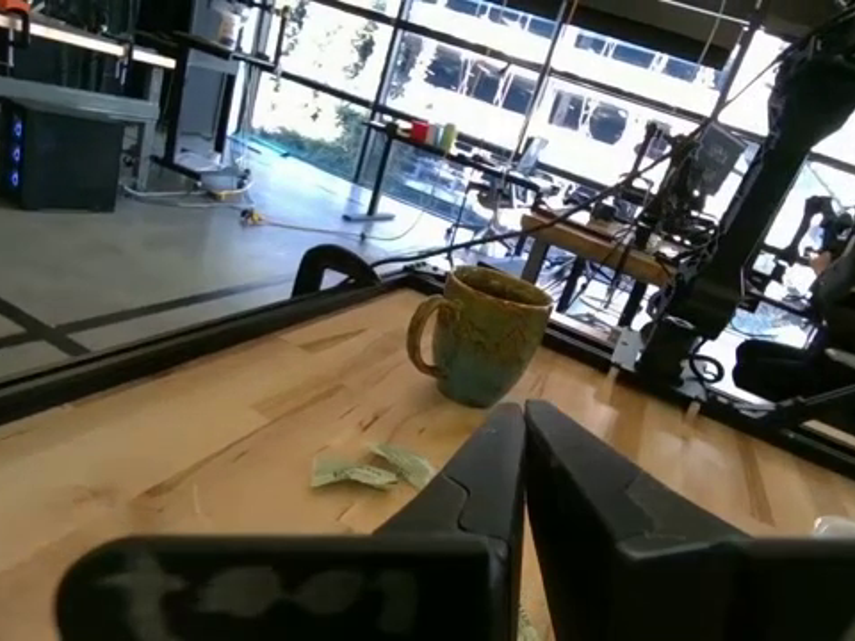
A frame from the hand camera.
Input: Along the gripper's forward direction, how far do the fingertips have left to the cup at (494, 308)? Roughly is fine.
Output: 37cm
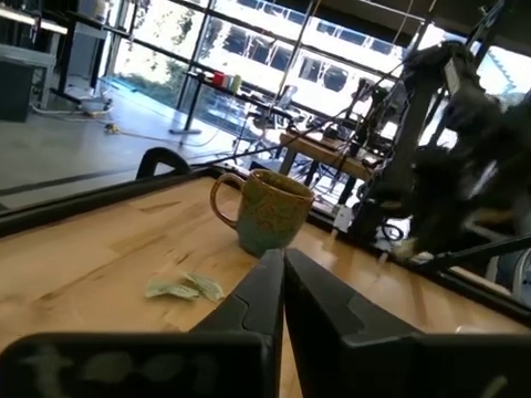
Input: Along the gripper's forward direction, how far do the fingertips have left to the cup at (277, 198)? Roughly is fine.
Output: 37cm
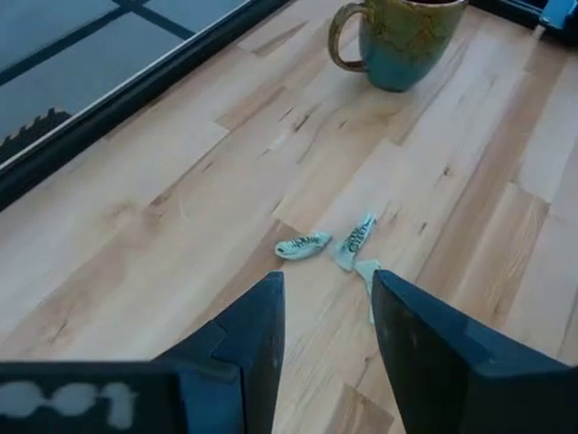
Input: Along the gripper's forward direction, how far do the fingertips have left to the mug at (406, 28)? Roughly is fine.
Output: 31cm
